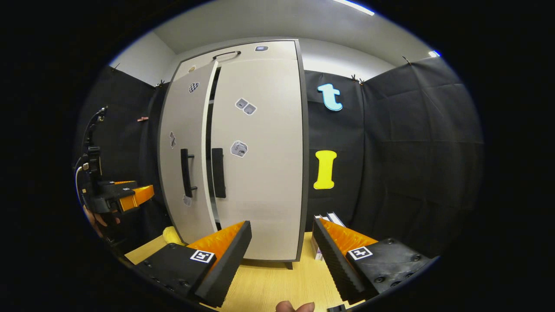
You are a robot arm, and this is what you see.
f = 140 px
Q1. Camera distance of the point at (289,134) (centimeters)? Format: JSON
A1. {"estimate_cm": 34.2}

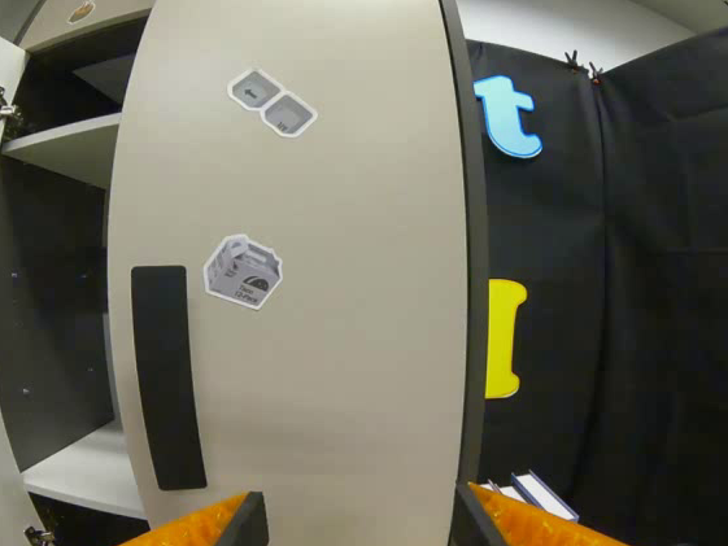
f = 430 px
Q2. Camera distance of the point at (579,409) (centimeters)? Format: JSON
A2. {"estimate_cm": 103.4}

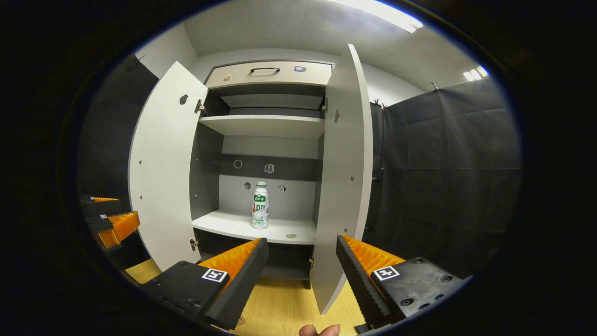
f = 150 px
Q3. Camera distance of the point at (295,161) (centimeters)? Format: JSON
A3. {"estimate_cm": 77.1}

